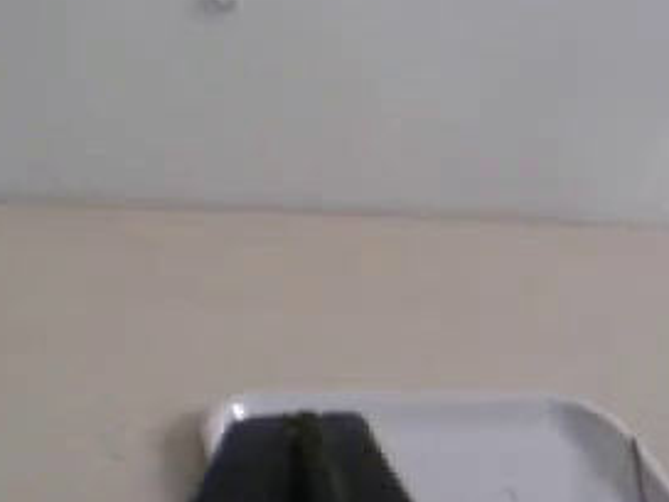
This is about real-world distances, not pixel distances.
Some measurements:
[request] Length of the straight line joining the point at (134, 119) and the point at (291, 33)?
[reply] About 0.102 metres.
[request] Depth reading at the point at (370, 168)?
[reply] About 0.734 metres from the camera.
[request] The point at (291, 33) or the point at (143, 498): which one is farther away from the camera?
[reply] The point at (291, 33), I'd say.
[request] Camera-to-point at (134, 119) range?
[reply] Somewhere near 0.678 metres.
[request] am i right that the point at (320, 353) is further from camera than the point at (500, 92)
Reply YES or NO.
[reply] NO
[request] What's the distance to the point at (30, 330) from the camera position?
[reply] It's about 0.562 metres away.
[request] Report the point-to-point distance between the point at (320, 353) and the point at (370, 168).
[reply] approx 0.178 metres
